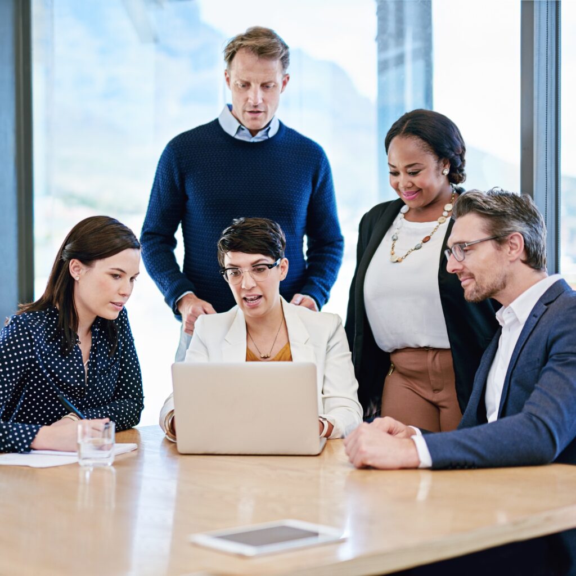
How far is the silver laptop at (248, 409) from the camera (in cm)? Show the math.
Endpoints: (170, 409), (318, 409)
True span ≈ 31.4 cm
Span in pixels = 318 - 170 = 148 px
Focal length ≈ 1350 px
Distance from the camera = focal length * true span / span in pixels = 1350 * 31.4 / 148 = 286.4 cm
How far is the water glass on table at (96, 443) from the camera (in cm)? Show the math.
Endpoints: (95, 420), (95, 466)
True span ≈ 9.6 cm
Span in pixels = 466 - 420 = 46 px
Distance from the camera = focal length * true span / span in pixels = 1350 * 9.6 / 46 = 281.7 cm
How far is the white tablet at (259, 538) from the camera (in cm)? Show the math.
Endpoints: (191, 541), (345, 533)
True span ≈ 25.8 cm
Span in pixels = sqrt((345 - 191)^2 + (541 - 533)^2) = 154 px
Distance from the camera = focal length * true span / span in pixels = 1350 * 25.8 / 154 = 226.2 cm
